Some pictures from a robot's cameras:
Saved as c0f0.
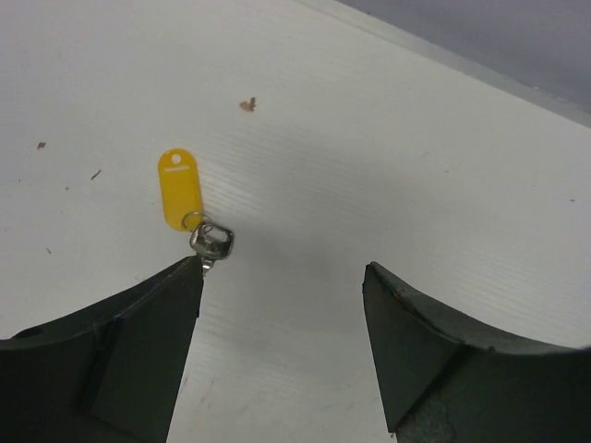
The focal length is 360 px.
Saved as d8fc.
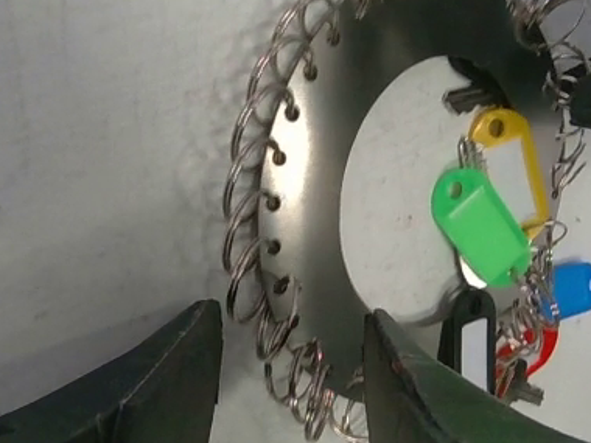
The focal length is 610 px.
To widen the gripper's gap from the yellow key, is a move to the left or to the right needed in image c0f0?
Right

